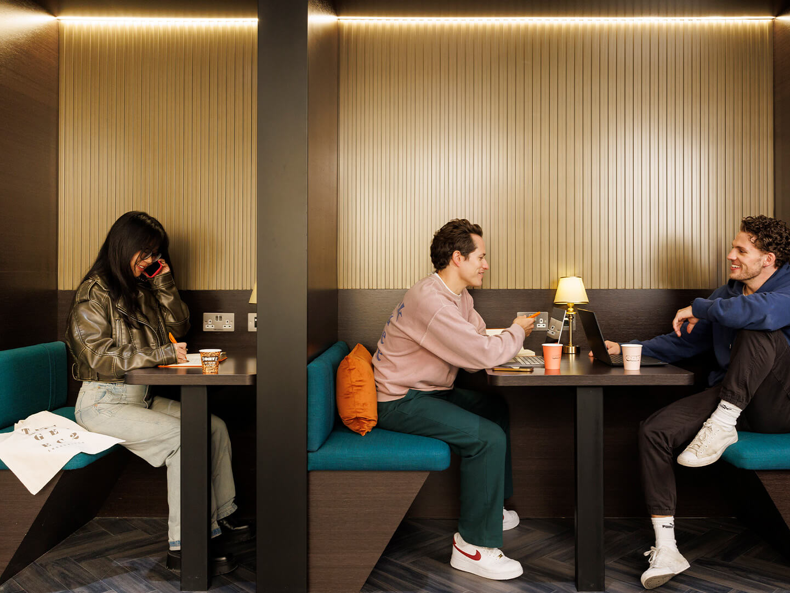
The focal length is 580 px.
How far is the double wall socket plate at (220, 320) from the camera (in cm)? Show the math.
Edge pixels: (203, 322), (234, 322)
True size: about 18.0 cm
Apparent size = 234 - 203 = 31 px
Distance = focal length * true size / apparent size = 580 * 18.0 / 31 = 336.8 cm
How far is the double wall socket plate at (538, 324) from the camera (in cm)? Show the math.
Edge pixels: (516, 314), (549, 314)
True size: about 18.9 cm
Apparent size = 549 - 516 = 33 px
Distance = focal length * true size / apparent size = 580 * 18.9 / 33 = 332.2 cm
